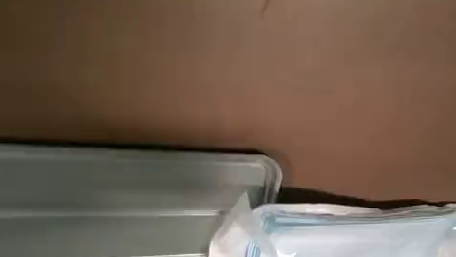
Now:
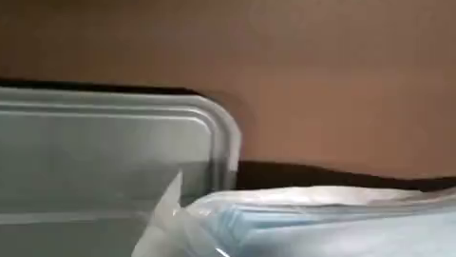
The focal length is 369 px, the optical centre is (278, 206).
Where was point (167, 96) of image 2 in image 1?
[247, 155]
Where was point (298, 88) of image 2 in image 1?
[313, 150]
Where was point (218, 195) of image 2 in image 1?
[266, 206]
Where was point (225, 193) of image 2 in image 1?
[270, 205]
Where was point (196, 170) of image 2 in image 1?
[256, 191]
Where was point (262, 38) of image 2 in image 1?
[295, 128]
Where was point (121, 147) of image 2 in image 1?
[221, 178]
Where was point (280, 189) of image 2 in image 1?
[301, 203]
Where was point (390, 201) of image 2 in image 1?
[360, 214]
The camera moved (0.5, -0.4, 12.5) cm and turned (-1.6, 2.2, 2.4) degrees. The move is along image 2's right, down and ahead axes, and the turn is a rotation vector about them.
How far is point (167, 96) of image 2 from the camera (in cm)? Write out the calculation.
Match in image 1: (247, 155)
Lens distortion: small
Corrected for the turn = (247, 155) rotated by (1.6, -2.2, -2.4) degrees = (230, 146)
Disparity in x = 230 - 167 = 63 px
Pixels from centre = 230 - 278 = -48 px
Depth = (focal length * move right - pixels from centre * move ahead) / disparity = (369 * 0.5 - (-48) * 12.5) / 63 = (184.5 - (-600)) / 63 = 784.5 / 63 = 12.5 cm
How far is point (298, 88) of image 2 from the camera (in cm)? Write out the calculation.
Match in image 1: (313, 150)
Lens distortion: small
Corrected for the turn = (313, 150) rotated by (1.6, -2.2, -2.4) degrees = (296, 138)
Disparity in y = 138 - 88 = 50 px
Pixels from centre = 138 - 206 = -68 px
Depth = (focal length * move down - pixels from centre * move ahead) / disparity = (369 * (-0.4) - (-68) * 12.5) / 50 = (-147.6 - (-850)) / 50 = 702.4 / 50 = 14.0 cm
